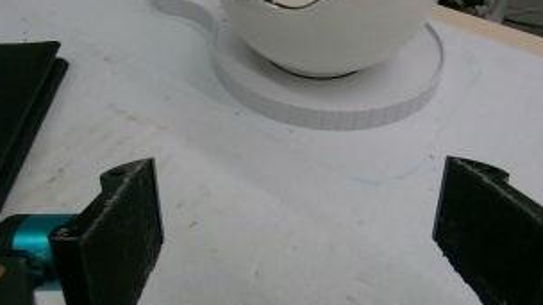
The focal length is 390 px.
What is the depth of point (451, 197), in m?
0.103
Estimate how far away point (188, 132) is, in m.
0.239
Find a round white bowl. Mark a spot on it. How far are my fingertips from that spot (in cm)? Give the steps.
Where the fingertips would meet: at (298, 225), depth: about 11.2 cm
Round white bowl: at (327, 31), depth: about 20.1 cm
Ahead = object depth - fingertip depth = 20.1 - 11.2 = 8.9 cm
Right of the fingertips: about 2.2 cm
Down from the fingertips: about -9.6 cm
Straight-line distance = sqrt(ahead^2 + right^2 + down^2) = sqrt(8.9^2 + 2.2^2 + (-9.6)^2) = 13.3 cm
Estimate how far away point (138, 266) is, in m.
0.094
